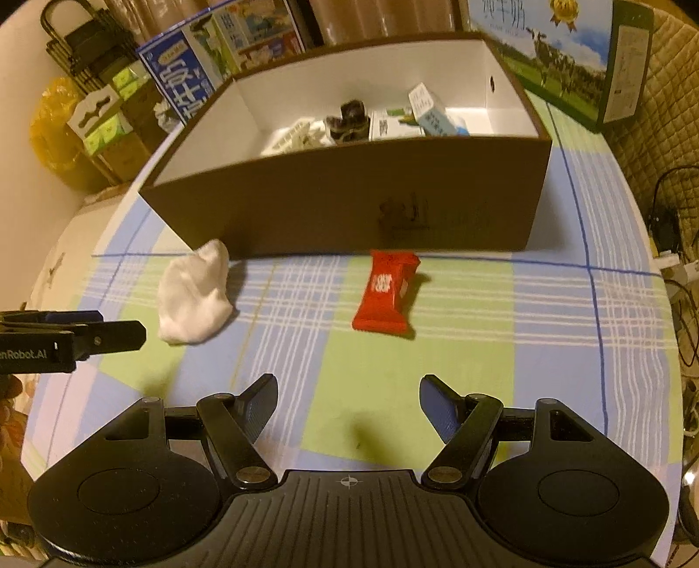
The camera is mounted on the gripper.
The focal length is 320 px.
Tell me the distance between point (596, 146) and point (516, 55). Answer in mm.
Answer: ~190 millimetres.
Tell me the distance between point (344, 167) and point (103, 159). Answer in mm.
Answer: ~1464 millimetres.
Tell me the distance between point (344, 224) and point (207, 220). Answer in mm.
Answer: ~130 millimetres.
